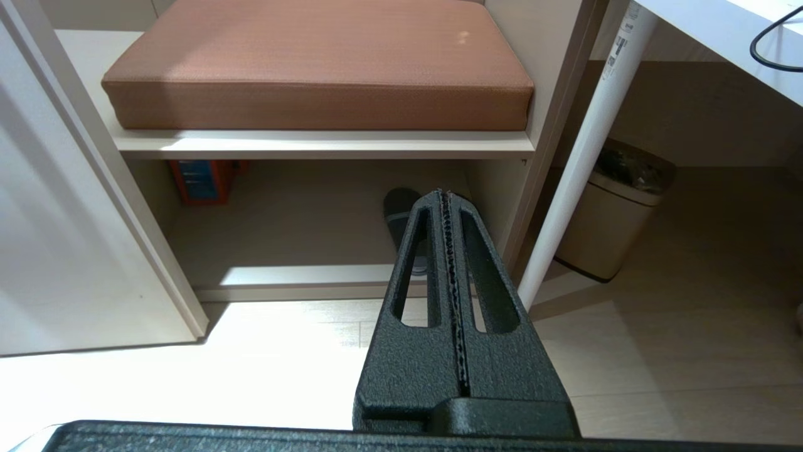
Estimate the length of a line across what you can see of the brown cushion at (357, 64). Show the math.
Physical size ~ 68.3 cm
Edge pixels: (114, 64), (520, 65)
Apparent size = sqrt((520 - 114)**2 + (65 - 64)**2) = 406 px
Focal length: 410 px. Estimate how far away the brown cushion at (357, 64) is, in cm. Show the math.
Depth = focal length * physical size / apparent size = 410 * 68.3 / 406 = 69.0 cm
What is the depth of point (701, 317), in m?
0.995
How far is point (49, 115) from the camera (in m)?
0.494
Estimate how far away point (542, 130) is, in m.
0.667
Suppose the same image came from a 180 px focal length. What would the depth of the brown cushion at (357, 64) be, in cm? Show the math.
Depth = focal length * physical size / apparent size = 180 * 68.3 / 406 = 30.3 cm
